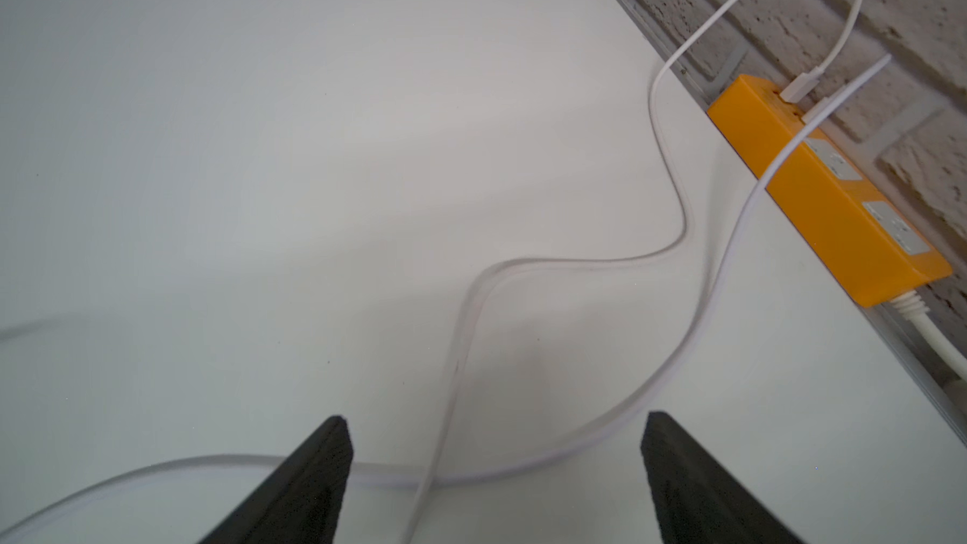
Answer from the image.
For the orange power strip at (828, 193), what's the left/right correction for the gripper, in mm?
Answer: 193 millimeters to the right
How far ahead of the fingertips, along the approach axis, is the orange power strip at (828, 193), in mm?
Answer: 141 millimeters
